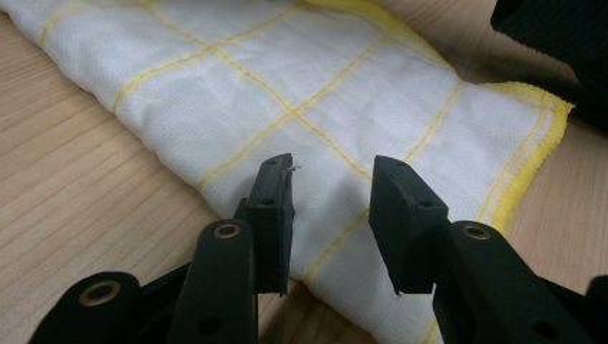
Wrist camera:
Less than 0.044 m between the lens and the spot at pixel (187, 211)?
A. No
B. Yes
A
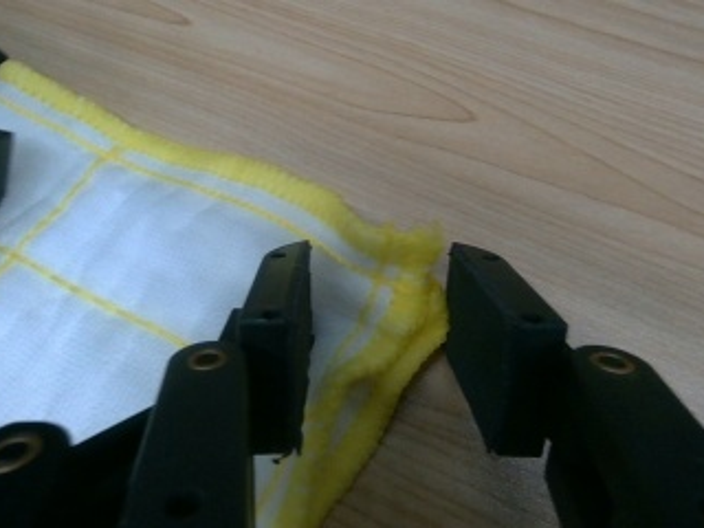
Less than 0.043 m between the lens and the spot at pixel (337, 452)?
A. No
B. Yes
A
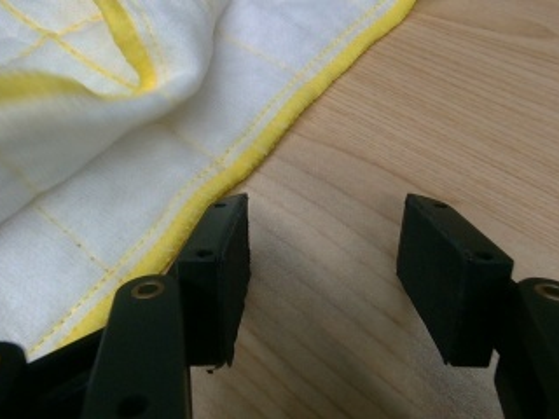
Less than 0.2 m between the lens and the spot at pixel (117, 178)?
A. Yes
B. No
A
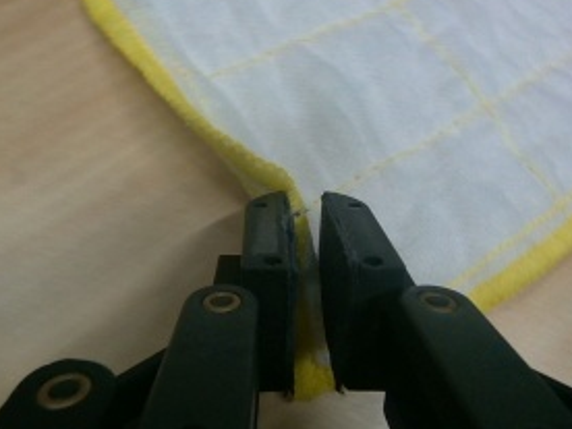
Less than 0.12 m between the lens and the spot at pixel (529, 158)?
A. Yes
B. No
B
